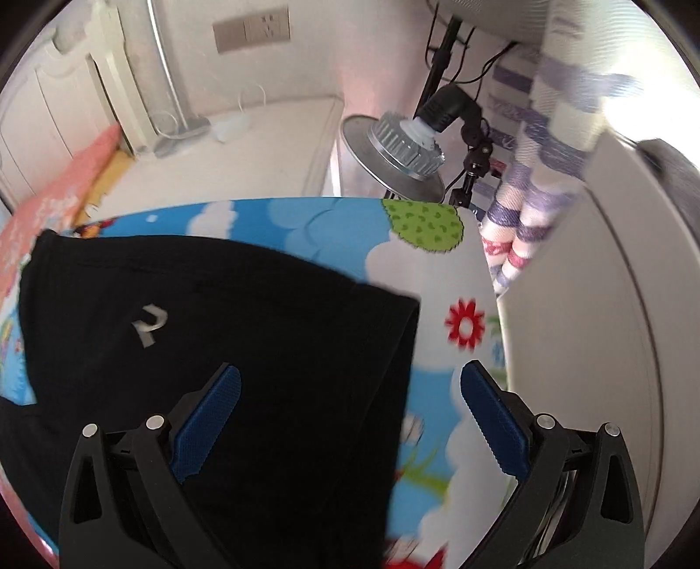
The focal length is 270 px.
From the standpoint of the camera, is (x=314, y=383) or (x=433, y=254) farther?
(x=433, y=254)

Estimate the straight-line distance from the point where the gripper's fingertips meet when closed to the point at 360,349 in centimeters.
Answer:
3.1

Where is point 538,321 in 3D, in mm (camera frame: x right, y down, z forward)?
(134, 22, 158)

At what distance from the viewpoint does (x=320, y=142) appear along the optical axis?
1.279 ft

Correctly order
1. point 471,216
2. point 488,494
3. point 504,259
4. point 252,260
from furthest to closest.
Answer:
point 504,259, point 471,216, point 252,260, point 488,494

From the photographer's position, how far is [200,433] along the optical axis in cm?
6.9

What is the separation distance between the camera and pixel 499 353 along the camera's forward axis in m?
0.186

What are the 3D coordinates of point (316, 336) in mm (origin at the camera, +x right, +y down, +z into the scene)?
(-23, 29, 169)

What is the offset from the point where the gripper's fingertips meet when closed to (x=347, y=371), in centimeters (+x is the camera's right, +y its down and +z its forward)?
(-0.4, 1.1, 2.3)

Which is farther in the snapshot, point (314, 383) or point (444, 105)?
point (444, 105)

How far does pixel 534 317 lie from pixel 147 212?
0.433m

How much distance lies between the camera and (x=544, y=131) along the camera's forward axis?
14.5 centimetres

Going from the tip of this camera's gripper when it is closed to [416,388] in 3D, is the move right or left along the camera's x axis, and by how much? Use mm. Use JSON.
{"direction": "right", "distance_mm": 44}

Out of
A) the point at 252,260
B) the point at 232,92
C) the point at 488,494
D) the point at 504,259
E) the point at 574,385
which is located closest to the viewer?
the point at 574,385

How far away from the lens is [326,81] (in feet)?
1.502

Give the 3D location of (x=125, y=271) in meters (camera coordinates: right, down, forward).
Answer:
(-0.238, -0.020, 0.207)

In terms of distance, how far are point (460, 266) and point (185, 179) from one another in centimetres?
42.9

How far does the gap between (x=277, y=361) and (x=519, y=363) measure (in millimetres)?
179

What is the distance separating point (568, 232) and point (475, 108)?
232mm

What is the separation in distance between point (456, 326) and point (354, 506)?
15.1cm

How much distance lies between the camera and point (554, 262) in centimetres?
14.2

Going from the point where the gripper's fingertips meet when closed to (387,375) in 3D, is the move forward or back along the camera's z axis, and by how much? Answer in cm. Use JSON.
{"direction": "forward", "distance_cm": 2.6}

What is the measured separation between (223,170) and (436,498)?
475 mm

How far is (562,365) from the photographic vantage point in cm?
12.5

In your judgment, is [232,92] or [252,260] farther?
[232,92]

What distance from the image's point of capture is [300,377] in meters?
0.154

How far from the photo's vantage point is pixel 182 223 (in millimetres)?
252
